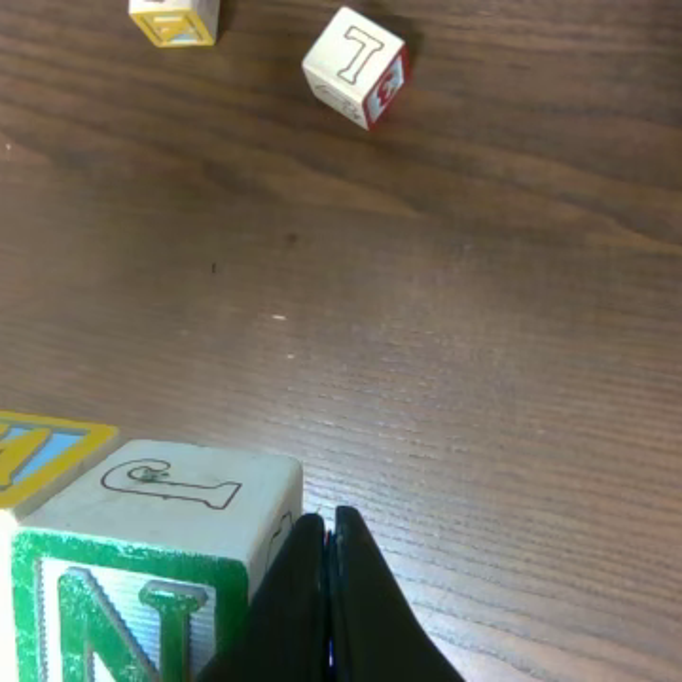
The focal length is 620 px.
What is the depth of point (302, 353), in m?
0.265
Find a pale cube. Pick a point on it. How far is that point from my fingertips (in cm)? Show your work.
Where the fingertips would meet: at (311, 564), depth ≈ 9.5 cm
Pale cube: at (353, 65), depth ≈ 23.7 cm
Ahead = object depth - fingertip depth = 23.7 - 9.5 = 14.2 cm
Right of the fingertips ≈ 1.6 cm
Down from the fingertips ≈ -14.1 cm
Straight-line distance = √(ahead² + right² + down²) = √(14.2² + 1.6² + (-14.1)²) = 20.1 cm
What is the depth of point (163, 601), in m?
0.070
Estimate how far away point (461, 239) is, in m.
0.254
